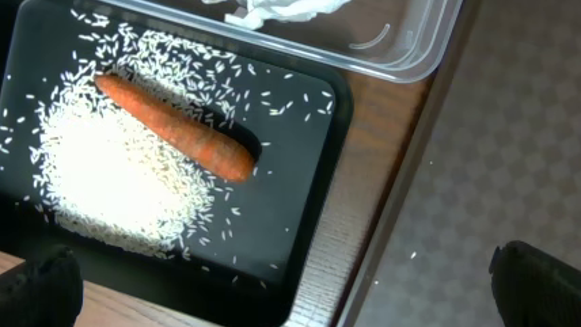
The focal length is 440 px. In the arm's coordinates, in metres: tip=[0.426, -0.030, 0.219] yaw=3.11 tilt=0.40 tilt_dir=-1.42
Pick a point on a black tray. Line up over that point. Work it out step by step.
Black tray: at (18, 29)
Spot straight below the gripper: (304, 138)
Gap right in the picture ≈ -0.220 m
Gap up in the picture ≈ 0.078 m
Picture right, in the arm's axes = (cos(yaw), sin(yaw)) = (cos(3.11), sin(3.11)) = (-1.000, 0.032)
Picture up, in the arm's axes = (-sin(yaw), cos(yaw)) = (-0.032, -1.000)
Move = gap right * picture right + gap up * picture up = -0.220 * (-1.000, 0.032) + 0.078 * (-0.032, -1.000) = (0.218, -0.085) m
Target = tip + move = (0.426, -0.030) + (0.218, -0.085) = (0.644, -0.115) m
Length of the move = sqrt(0.218^2 + (-0.085)^2) = 0.234 m
Lined up before the move (within 0.02 m)? 0.234 >= 0.02, so no
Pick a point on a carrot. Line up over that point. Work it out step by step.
Carrot: at (205, 145)
Spot straight below the gripper: (304, 138)
Gap right in the picture ≈ -0.067 m
Gap up in the picture ≈ -0.004 m
Picture right, in the arm's axes = (cos(yaw), sin(yaw)) = (cos(3.11), sin(3.11)) = (-1.000, 0.032)
Picture up, in the arm's axes = (-sin(yaw), cos(yaw)) = (-0.032, -1.000)
Move = gap right * picture right + gap up * picture up = -0.067 * (-1.000, 0.032) + (-0.004) * (-0.032, -1.000) = (0.067, 0.002) m
Target = tip + move = (0.426, -0.030) + (0.067, 0.002) = (0.493, -0.028) m
Length of the move = sqrt(0.067^2 + 0.002^2) = 0.067 m
Lined up before the move (within 0.02 m)? 0.067 >= 0.02, so no
